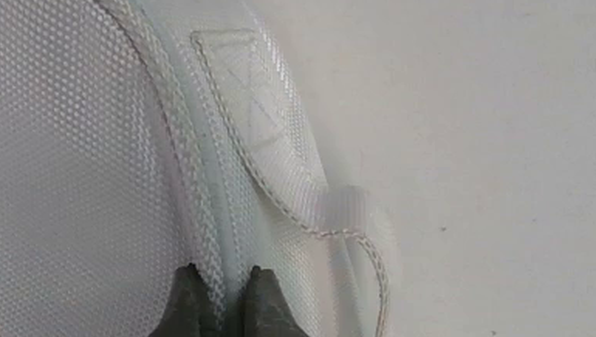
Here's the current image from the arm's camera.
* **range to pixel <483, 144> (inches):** 8
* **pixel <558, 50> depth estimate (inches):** 8
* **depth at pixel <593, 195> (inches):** 8
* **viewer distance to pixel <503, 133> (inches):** 8
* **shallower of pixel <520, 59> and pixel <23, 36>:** pixel <23, 36>
